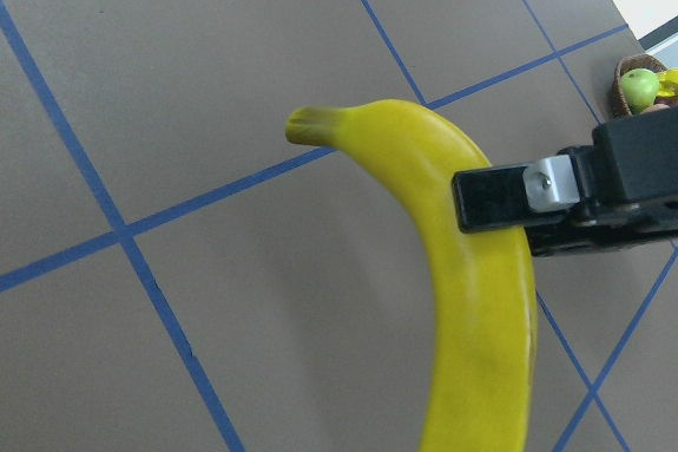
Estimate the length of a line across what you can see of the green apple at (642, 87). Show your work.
Actual span ≈ 6.6 cm
Edges: (625, 96), (658, 80)
Apparent span = √((658 - 625)² + (96 - 80)²) = 37 px
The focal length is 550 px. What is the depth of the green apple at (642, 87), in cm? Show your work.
Distance = focal length × actual span / apparent span = 550 × 6.6 / 37 = 98.1 cm
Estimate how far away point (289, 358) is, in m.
0.446
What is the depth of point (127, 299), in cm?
39.1
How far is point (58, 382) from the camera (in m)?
0.346
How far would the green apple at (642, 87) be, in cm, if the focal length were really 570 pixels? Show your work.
Distance = focal length × actual span / apparent span = 570 × 6.6 / 37 = 101.7 cm
